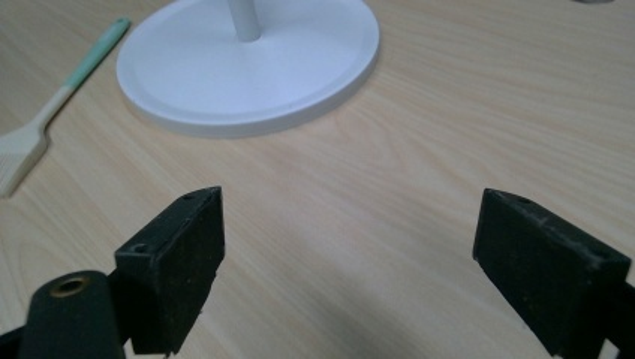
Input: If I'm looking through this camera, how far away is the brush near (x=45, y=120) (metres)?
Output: 0.226
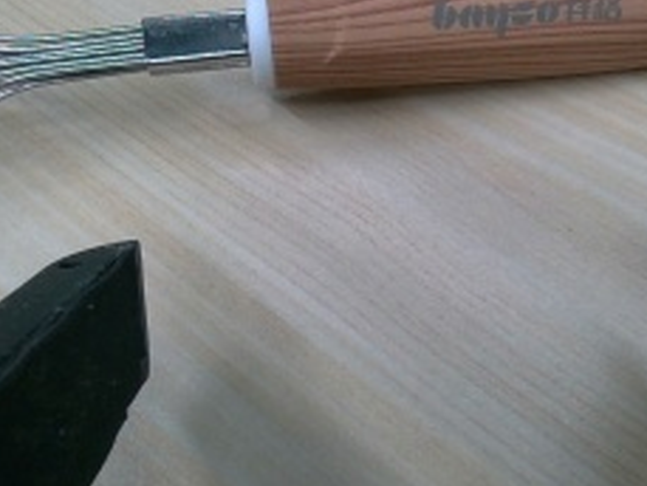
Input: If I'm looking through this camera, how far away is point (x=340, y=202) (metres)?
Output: 0.124
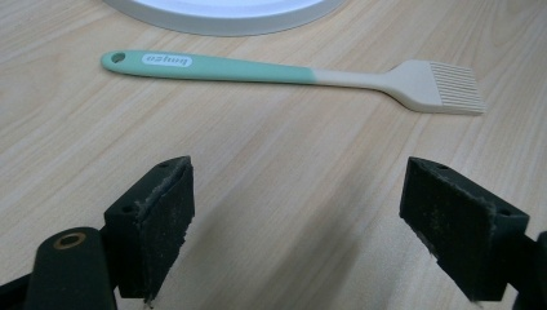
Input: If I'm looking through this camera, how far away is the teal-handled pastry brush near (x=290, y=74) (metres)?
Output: 0.146
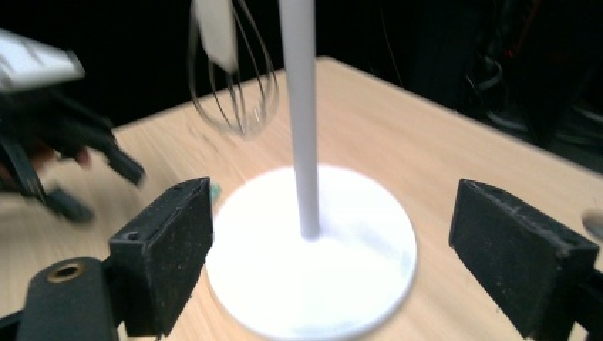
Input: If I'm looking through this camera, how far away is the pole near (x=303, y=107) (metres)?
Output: 0.206
